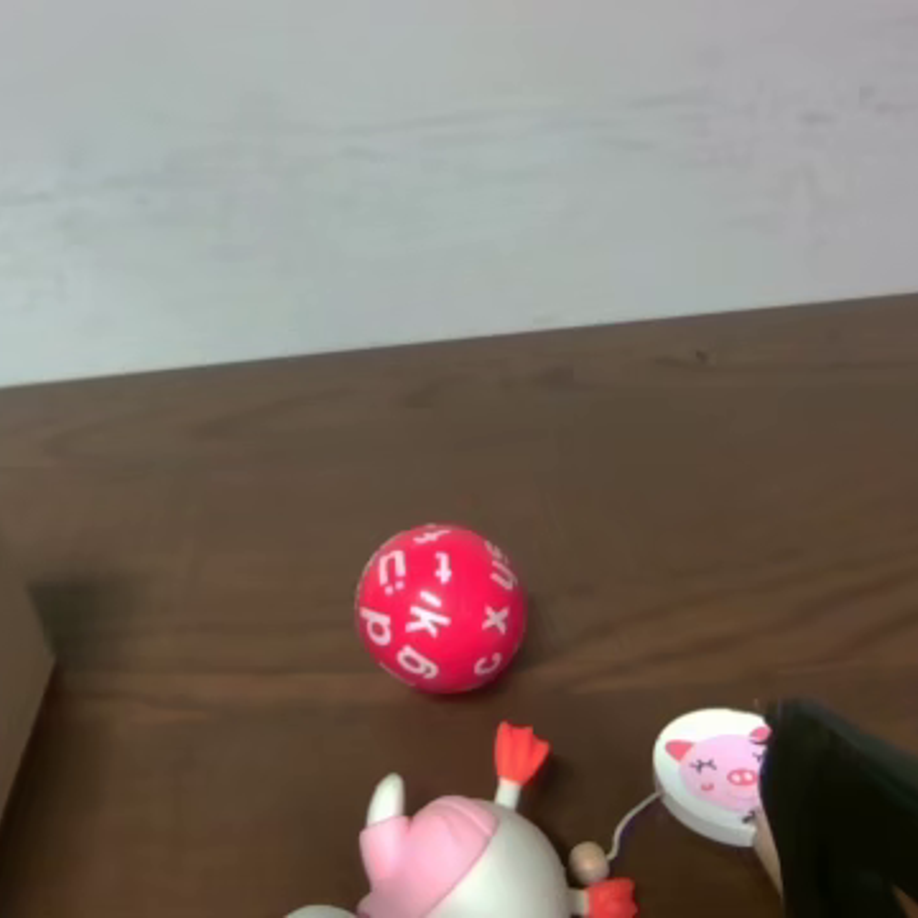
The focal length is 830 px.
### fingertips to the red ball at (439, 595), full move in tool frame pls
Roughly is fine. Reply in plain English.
You'd move 1 in right, 4 in down and 7 in forward.

